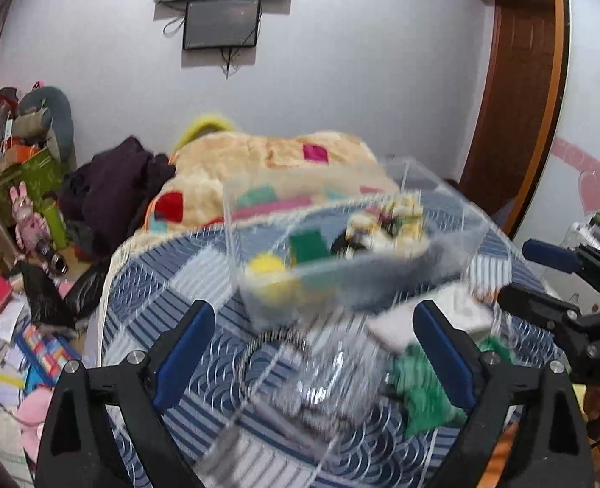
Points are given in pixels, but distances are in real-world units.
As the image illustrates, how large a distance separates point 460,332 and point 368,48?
177.5 centimetres

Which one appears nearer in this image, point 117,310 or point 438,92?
point 117,310

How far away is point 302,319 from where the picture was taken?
0.233 meters

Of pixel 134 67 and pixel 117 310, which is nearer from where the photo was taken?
pixel 117 310

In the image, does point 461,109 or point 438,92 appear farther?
point 461,109

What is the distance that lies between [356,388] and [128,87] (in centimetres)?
163.7

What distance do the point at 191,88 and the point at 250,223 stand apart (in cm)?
129.5

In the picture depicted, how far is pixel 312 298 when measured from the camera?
21.2cm

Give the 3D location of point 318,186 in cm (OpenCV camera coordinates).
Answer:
(2.4, -7.4, 33.4)

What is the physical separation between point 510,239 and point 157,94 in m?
2.169

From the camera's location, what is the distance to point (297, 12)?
40.94 inches

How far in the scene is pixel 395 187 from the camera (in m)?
0.367

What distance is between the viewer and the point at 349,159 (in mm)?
811

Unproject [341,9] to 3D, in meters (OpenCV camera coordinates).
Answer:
(0.221, -1.388, 1.065)

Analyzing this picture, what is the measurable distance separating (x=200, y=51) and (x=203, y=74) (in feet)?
0.456

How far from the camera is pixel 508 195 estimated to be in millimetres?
1598

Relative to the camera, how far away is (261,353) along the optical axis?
209mm

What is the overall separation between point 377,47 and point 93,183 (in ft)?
5.569

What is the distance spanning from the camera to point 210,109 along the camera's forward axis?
4.220ft

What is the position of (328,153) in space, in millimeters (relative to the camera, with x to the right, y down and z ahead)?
(91, -289, 795)

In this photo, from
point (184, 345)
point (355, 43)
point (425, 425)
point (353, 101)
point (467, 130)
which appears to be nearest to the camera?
point (184, 345)

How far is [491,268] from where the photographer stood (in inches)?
10.65

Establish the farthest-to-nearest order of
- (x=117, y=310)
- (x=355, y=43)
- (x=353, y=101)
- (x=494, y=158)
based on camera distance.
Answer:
(x=494, y=158), (x=353, y=101), (x=355, y=43), (x=117, y=310)
